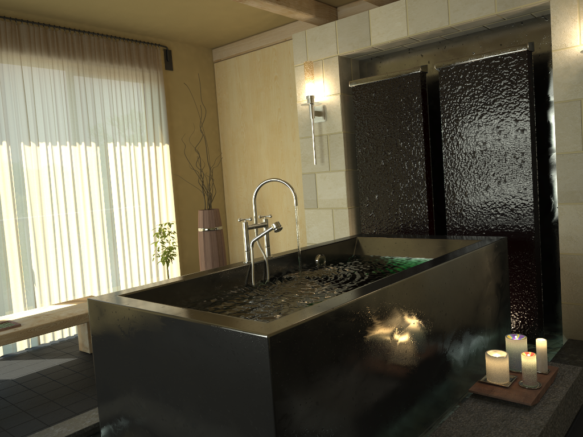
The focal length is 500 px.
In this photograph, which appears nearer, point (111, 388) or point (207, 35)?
point (111, 388)

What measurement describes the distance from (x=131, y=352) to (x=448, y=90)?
269 centimetres

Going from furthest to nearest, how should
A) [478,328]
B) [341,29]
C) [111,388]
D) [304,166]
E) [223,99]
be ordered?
[223,99]
[304,166]
[341,29]
[478,328]
[111,388]

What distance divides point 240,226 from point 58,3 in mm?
2675

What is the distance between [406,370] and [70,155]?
3362 mm

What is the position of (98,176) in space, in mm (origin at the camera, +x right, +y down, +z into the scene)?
(-1689, -299, 4425)

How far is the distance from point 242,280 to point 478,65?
2118 mm

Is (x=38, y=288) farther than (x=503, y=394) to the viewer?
Yes

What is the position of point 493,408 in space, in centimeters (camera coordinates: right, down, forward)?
(83, 81, 207)

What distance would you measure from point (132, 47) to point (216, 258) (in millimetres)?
2116

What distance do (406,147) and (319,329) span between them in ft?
7.88

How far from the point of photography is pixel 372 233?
4019mm

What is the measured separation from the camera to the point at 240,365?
61.4 inches

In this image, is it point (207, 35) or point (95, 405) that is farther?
point (207, 35)

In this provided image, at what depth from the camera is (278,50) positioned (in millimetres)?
4876

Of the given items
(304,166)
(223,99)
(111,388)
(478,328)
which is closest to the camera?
(111,388)

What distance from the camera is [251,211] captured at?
5.33m

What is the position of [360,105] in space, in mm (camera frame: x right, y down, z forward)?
(541, -831, 3980)

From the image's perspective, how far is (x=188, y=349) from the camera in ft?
5.66

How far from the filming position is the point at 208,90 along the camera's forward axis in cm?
543

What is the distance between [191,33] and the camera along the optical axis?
4.88 m

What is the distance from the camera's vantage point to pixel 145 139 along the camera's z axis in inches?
189

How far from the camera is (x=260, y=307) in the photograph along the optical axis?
2.23m
